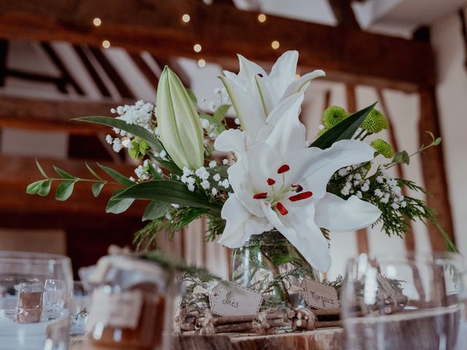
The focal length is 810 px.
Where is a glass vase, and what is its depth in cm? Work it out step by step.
Position in the image: (272, 269)
Edge pixels: (236, 248), (304, 303)
Size in pixels = sqrt((304 - 236)^2 + (303 - 248)^2) = 87 px
Real size ≈ 9.8 cm
Distance = focal length * real size / size in pixels = 810 * 9.8 / 87 = 91.2 cm
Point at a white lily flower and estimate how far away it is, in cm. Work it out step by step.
Position in the image: (290, 189)
Edge pixels: (214, 145), (375, 219)
Size in pixels = sqrt((375 - 214)^2 + (219 - 145)^2) = 177 px
Real size ≈ 18.7 cm
Distance = focal length * real size / size in pixels = 810 * 18.7 / 177 = 85.6 cm
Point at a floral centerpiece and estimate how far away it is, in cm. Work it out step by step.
Position in the image: (255, 173)
Edge pixels: (39, 165), (430, 208)
Size in pixels = sqrt((430 - 39)^2 + (208 - 165)^2) = 393 px
Real size ≈ 43.5 cm
Distance = focal length * real size / size in pixels = 810 * 43.5 / 393 = 89.7 cm
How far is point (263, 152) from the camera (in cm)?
83.6
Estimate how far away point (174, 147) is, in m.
0.89
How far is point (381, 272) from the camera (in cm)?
67.4
